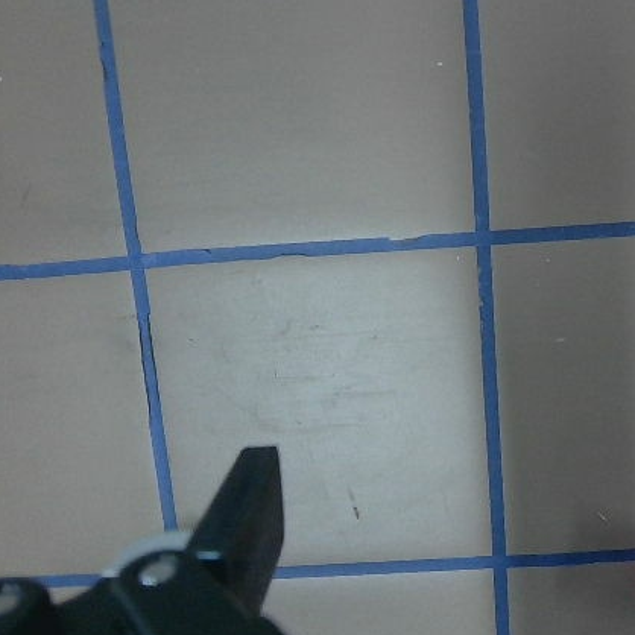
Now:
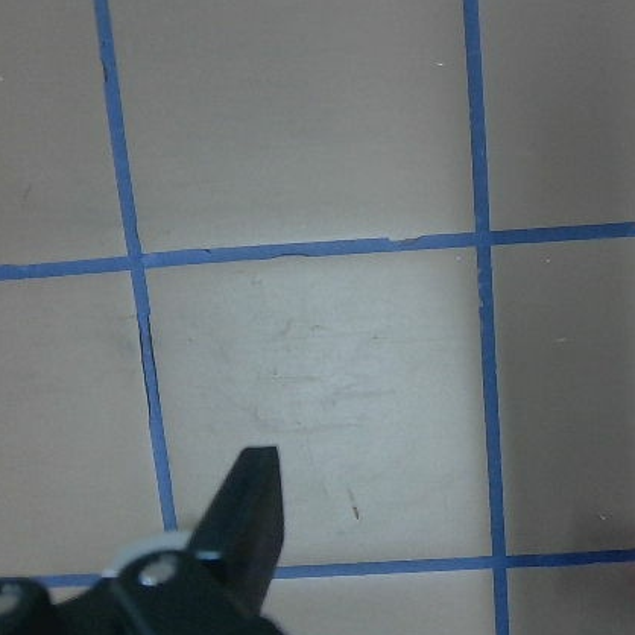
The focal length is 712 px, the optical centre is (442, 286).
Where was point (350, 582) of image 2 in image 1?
[350, 582]
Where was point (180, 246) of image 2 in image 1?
[179, 246]
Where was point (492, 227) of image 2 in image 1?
[492, 226]
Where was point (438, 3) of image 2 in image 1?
[437, 3]
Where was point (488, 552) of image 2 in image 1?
[488, 552]
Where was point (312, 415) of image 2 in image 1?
[312, 415]
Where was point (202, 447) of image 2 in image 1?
[202, 447]
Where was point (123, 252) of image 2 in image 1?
[123, 252]
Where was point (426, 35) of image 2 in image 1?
[425, 35]
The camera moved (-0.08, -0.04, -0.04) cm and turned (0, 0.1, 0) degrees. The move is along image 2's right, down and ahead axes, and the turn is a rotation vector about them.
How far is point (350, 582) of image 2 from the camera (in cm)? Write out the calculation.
Match in image 1: (350, 582)
Lens distortion: small
Corrected for the turn = (350, 582) rotated by (0, -0.1, 0) degrees = (349, 582)
Shift in x = 349 - 350 = -1 px, too small to triangulate
Estimated depth ~ 52.5 cm
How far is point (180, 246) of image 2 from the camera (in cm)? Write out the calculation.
Match in image 1: (179, 246)
Lens distortion: small
Corrected for the turn = (179, 246) rotated by (0, -0.1, 0) degrees = (178, 246)
Shift in x = 178 - 180 = -2 px, too small to triangulate
Estimated depth ~ 48.5 cm
